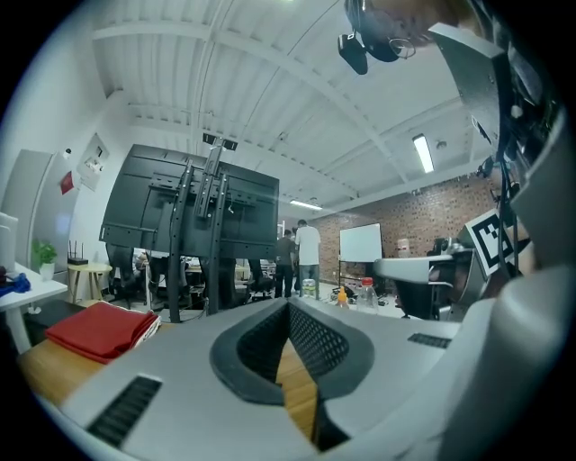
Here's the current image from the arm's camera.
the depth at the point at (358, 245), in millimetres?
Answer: 3458 mm
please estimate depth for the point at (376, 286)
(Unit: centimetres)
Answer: 311.2 cm
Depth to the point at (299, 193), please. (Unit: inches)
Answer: 185.5 in
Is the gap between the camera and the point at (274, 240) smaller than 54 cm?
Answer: Nope
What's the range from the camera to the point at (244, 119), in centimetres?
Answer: 184.0 cm
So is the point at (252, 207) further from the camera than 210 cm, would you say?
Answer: Nope
